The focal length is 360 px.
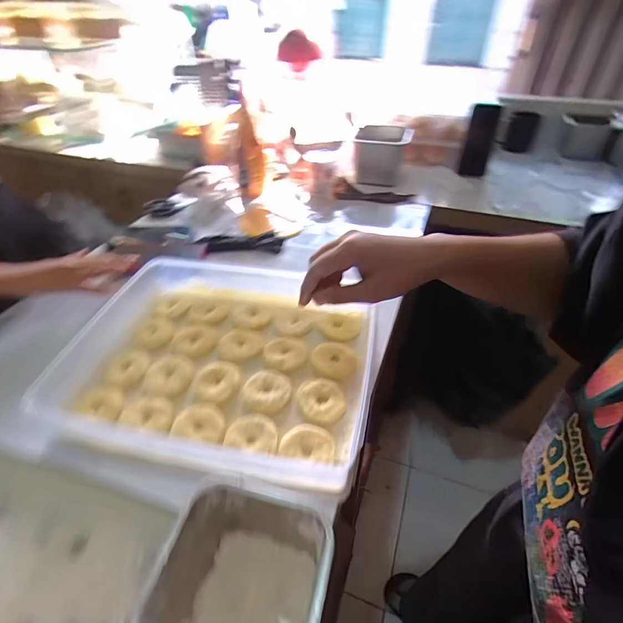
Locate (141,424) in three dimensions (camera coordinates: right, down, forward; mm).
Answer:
(-195, 130, 417)

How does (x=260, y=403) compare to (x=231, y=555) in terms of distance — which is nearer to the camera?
(x=231, y=555)

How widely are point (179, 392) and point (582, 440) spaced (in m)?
0.41

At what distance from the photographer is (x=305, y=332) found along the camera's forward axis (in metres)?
0.52

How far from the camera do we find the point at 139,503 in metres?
0.35

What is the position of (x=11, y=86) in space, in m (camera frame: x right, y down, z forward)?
(-1.042, -0.782, 1.262)

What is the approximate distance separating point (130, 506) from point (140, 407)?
0.373 feet

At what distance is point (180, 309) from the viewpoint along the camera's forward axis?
0.56m

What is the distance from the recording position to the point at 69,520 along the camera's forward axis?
351 millimetres

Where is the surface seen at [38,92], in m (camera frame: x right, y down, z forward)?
(-0.962, -0.770, 1.281)

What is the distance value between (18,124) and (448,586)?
178.5 centimetres

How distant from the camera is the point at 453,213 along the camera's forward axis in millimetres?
811

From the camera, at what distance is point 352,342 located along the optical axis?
51.3 cm

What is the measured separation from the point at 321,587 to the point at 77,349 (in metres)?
0.39

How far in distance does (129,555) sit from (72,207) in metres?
1.24

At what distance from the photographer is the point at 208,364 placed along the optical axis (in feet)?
1.56

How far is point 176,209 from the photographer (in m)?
0.83

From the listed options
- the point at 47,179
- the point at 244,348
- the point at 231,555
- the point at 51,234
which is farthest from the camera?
the point at 47,179

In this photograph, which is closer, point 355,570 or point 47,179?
point 355,570

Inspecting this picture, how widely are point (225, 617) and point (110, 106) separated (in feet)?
5.13

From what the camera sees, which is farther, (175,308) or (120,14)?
(120,14)

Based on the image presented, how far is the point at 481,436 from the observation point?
4.011 ft

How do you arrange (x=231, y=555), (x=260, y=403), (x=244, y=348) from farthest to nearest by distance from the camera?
1. (x=244, y=348)
2. (x=260, y=403)
3. (x=231, y=555)
